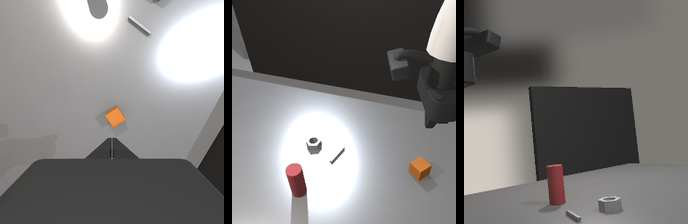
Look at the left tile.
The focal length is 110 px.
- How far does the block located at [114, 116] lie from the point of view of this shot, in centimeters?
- 27.6 cm or so.
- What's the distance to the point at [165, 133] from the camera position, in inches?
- I'd estimate 12.8 in.
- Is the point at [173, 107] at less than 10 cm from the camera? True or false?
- false
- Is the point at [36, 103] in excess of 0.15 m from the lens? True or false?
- true
